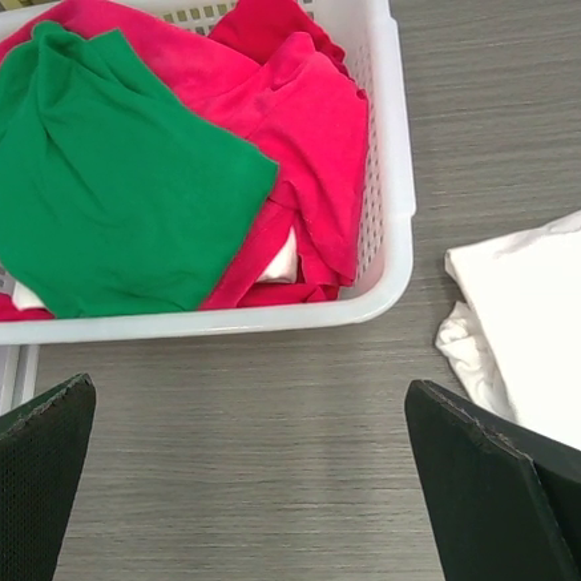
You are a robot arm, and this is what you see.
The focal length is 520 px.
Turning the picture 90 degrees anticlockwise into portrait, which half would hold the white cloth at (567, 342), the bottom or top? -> top
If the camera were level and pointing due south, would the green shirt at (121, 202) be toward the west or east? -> east
